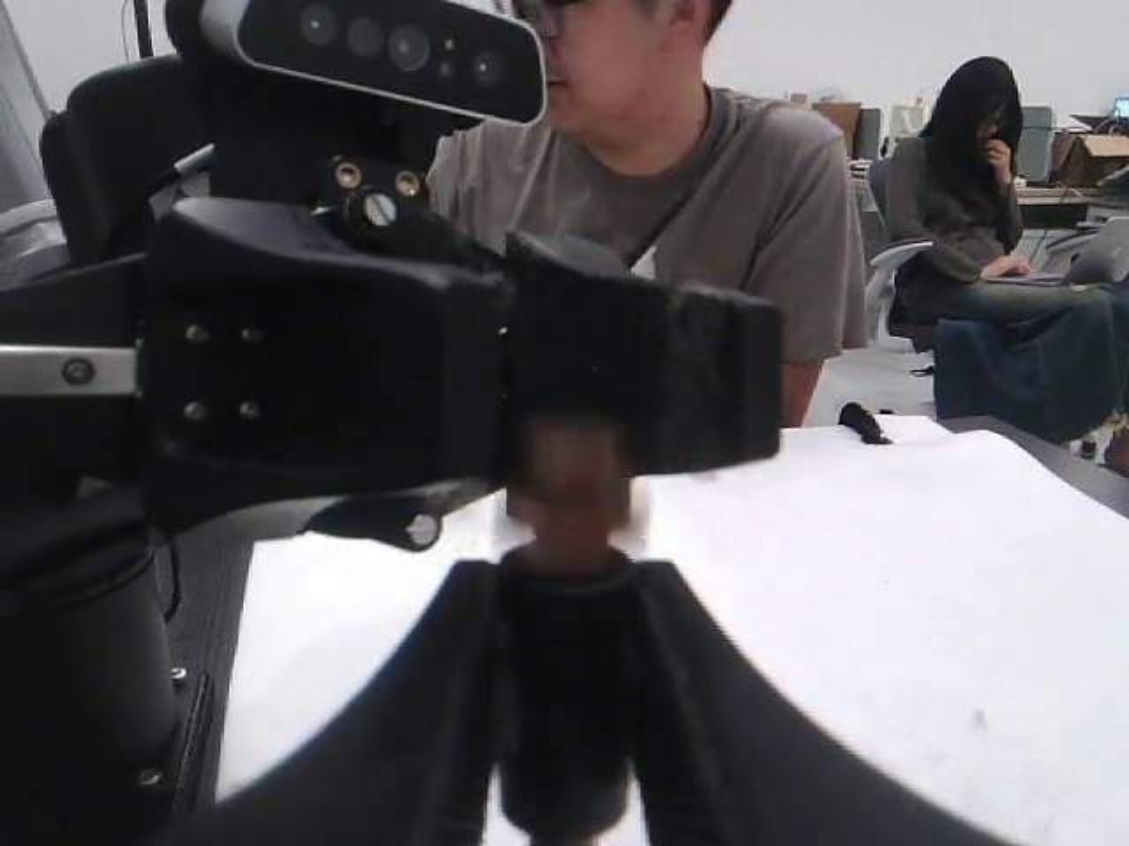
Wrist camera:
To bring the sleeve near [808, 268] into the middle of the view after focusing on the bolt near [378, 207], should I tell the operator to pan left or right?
right

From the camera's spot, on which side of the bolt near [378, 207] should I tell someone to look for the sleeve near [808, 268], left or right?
right

